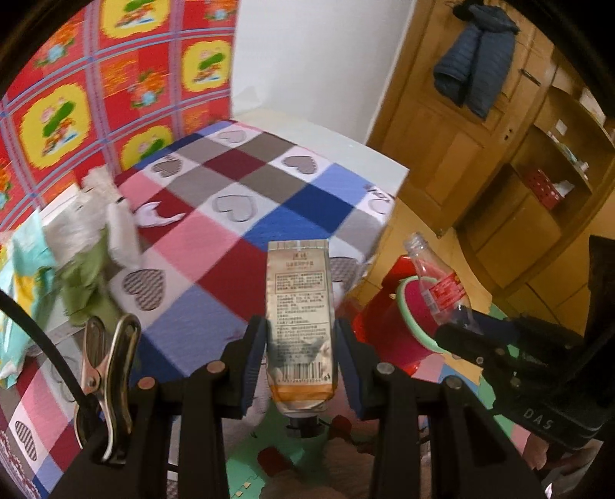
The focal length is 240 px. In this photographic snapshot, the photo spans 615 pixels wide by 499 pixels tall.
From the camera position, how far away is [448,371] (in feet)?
3.099

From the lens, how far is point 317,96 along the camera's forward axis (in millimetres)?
697

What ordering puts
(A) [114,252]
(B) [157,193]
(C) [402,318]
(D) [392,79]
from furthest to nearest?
(D) [392,79], (C) [402,318], (B) [157,193], (A) [114,252]

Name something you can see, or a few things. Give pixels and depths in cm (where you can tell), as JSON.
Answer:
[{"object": "hanging jacket", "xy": [477, 58]}, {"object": "teal wipes pack", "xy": [23, 276]}, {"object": "bottle", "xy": [438, 284], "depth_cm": 14.1}, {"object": "flat beige cream tube", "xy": [299, 303], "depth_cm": 12.8}, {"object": "torn white scrap", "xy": [154, 215], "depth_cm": 26.0}, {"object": "red bin", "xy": [396, 326], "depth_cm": 58.5}]

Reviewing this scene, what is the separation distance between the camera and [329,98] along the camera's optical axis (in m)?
0.770

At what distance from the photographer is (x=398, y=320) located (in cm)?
56.8

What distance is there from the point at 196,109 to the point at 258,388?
1.575 feet

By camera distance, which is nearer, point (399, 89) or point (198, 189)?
point (198, 189)

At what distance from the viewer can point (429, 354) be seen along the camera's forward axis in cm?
53.5

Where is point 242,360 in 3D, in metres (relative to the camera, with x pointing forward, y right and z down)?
(0.083, -0.021, 0.037)

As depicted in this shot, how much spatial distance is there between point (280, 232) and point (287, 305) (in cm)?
15.6

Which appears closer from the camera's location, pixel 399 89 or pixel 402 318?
pixel 402 318

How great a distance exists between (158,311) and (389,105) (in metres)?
1.780

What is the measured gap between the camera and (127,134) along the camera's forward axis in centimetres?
27.0

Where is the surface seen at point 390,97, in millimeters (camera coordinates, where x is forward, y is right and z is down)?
(1254, 649, -1150)

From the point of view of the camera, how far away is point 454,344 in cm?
12.4

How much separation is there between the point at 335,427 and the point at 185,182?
942 millimetres

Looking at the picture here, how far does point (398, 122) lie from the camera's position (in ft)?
4.409
